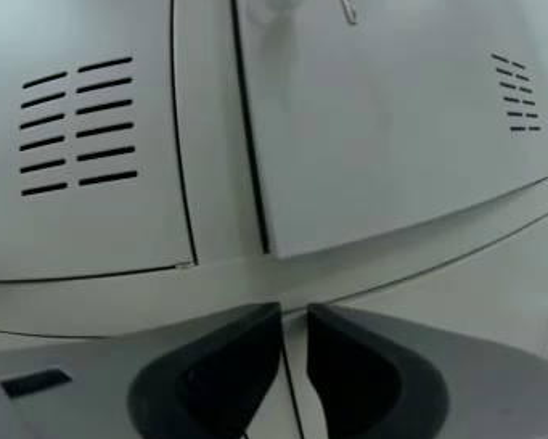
From where this photo was taken, how far away is the point at (237, 208)? Roughly is fine. Tell me briefly.
Depth: 11cm.

How far does the camera sit from the point at (445, 123)? Roughly is fine. Tell me briefly.
Roughly 10cm from the viewpoint.

Depth reading at the point at (206, 285)? Roughly is fine. Tell me briefly.
I'd say 11cm.

How much distance separates the camera from the point at (241, 2)? Roughly is fine. Tell me briefly.
It's about 8cm away.

